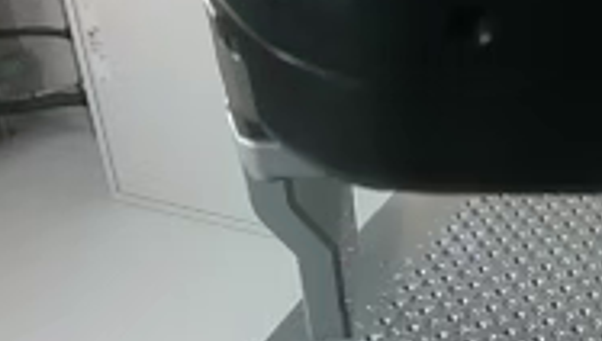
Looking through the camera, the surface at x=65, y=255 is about 2.014 m away.
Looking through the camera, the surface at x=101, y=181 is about 2.254 m away.
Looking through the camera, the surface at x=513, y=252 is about 0.691 m away.
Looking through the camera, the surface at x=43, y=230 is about 2.106 m away.
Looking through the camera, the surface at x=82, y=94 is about 2.316 m away.
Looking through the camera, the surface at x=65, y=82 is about 2.337 m away.
